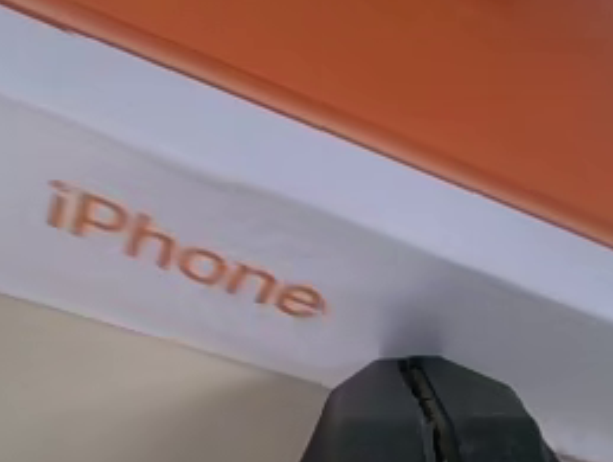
is the camera less than 4 centimetres away from point <495, 406>
Yes or no?
No
Along the viewing direction, how far away is point <39, 212>?
8.7 centimetres from the camera.
how far away is point <519, 238> from the camera in this shot
Approximately 8.9 centimetres.
Guess how far point <117, 138> is from the lens.
7.9 centimetres.
Give me the direct distance from point <259, 81> to point <81, 432>.
I'd say 3.9 centimetres.
depth of point <259, 81>
Roughly 8.9 centimetres.
